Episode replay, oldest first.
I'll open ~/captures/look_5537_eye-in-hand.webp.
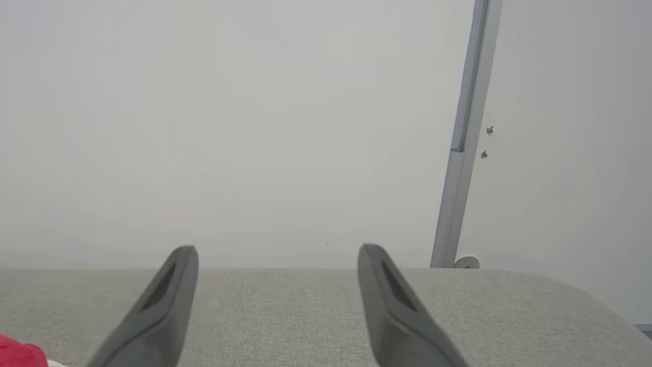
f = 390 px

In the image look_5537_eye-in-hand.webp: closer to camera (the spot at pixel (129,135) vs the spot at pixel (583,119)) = the spot at pixel (129,135)
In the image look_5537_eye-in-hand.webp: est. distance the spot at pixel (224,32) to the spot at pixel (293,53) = 9.2 centimeters
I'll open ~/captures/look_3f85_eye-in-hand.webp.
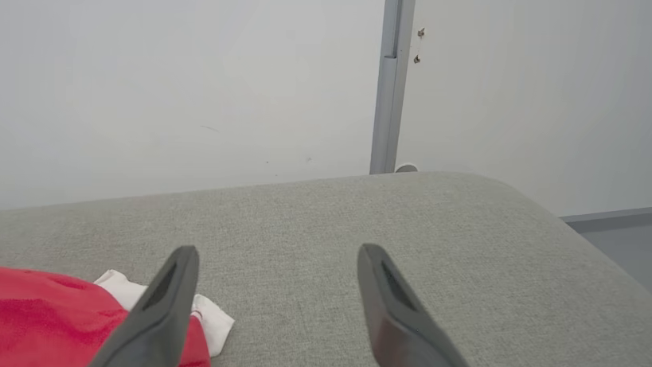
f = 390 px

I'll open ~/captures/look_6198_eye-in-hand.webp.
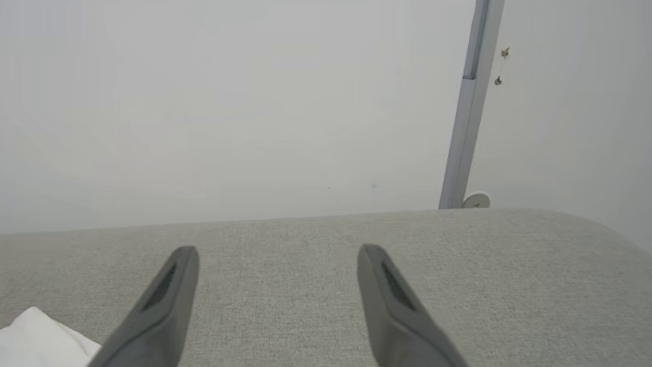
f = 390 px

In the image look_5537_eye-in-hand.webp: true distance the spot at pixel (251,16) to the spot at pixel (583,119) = 53.4 centimeters
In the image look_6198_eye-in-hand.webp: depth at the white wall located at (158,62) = 46.2 centimeters
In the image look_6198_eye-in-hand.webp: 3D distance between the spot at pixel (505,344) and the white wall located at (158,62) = 44.9 centimeters
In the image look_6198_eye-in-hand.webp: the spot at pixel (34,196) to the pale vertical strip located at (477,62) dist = 65.6 centimeters
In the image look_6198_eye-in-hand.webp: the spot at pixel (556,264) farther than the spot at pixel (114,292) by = 6.2 centimeters
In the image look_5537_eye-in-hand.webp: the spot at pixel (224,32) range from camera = 49.5 centimeters
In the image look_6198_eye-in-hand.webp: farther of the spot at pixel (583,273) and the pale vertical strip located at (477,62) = the pale vertical strip located at (477,62)
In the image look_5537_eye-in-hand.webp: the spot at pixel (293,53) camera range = 51.7 centimeters
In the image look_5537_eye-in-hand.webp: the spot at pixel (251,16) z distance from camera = 49.4 centimeters
